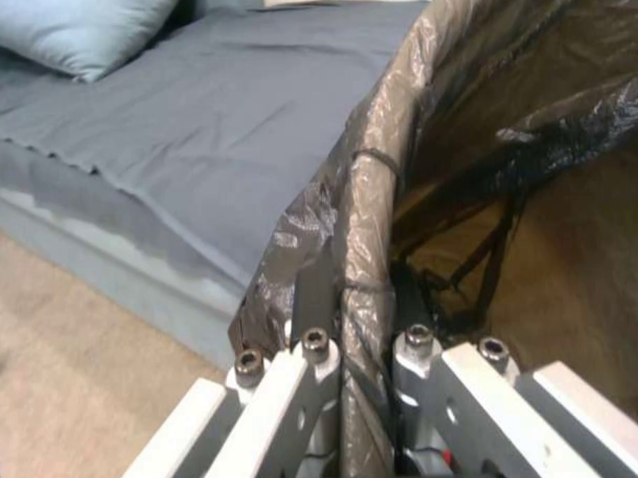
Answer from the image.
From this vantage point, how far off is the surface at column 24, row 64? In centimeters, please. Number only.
101.2
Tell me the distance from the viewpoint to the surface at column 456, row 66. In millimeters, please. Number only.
146
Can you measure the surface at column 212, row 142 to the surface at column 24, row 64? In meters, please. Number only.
0.947
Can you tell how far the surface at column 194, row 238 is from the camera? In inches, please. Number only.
14.7
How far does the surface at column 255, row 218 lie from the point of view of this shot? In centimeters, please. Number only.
36.1
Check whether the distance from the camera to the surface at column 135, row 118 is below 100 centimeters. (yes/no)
Yes.
